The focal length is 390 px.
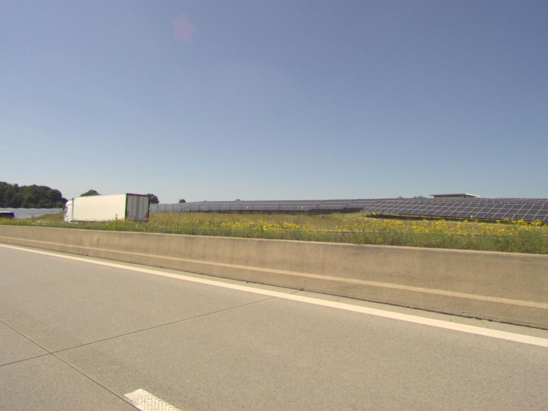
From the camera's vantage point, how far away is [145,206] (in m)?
40.1

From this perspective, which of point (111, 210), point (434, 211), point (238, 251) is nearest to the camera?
point (238, 251)

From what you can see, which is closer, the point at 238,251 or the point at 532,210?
the point at 238,251

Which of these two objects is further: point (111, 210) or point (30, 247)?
point (111, 210)

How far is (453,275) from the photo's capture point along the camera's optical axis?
18.4 ft

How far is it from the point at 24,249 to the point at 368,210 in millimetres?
50483

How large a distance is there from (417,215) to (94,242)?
4796 centimetres

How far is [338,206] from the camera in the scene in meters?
69.6

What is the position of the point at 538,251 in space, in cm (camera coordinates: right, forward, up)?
(357, 520, -60)

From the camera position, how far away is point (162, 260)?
10766 millimetres

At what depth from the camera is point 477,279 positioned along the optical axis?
5.36 metres

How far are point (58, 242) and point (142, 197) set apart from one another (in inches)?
952

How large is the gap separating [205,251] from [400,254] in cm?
498

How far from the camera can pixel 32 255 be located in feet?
50.5

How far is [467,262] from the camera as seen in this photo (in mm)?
5537

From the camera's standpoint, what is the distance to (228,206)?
80.3 m

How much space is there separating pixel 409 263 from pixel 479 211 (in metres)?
50.5

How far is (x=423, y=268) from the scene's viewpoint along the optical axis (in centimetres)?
595

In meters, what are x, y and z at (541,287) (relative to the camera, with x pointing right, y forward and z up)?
(3.38, 4.85, -1.01)

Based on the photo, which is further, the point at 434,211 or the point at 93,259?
the point at 434,211

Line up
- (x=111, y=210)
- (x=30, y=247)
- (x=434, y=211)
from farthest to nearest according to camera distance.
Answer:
(x=434, y=211) → (x=111, y=210) → (x=30, y=247)

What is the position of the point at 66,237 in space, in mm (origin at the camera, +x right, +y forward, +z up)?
(-8024, 15572, -1207)

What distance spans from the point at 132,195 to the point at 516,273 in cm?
3889
